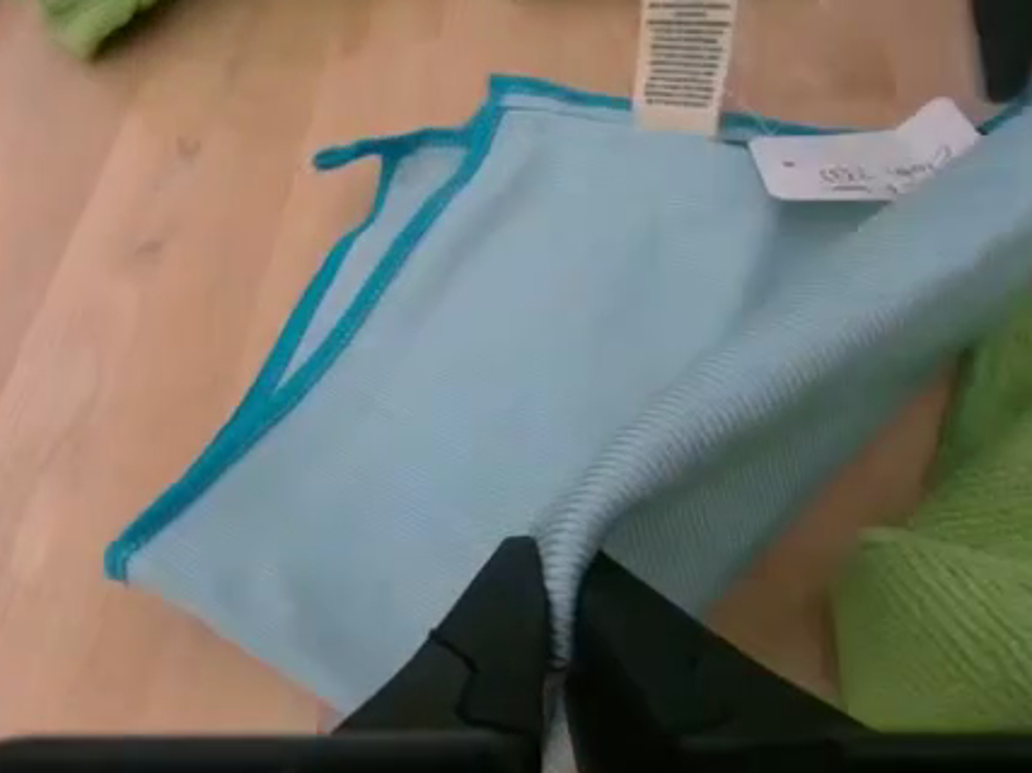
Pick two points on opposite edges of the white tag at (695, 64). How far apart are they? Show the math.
True size ≈ 2.4 cm
Edges: (639, 58), (726, 68)
Apparent size = √((726 − 639)² + (68 − 58)²) = 88 px
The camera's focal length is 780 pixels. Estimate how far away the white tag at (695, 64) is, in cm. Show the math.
Distance from the camera = focal length × true size / apparent size = 780 × 2.4 / 88 = 21.3 cm
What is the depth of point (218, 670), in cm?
18.8
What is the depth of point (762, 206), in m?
0.20
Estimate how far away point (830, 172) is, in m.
0.19
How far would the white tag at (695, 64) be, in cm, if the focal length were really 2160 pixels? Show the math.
Distance from the camera = focal length × true size / apparent size = 2160 × 2.4 / 88 = 58.9 cm
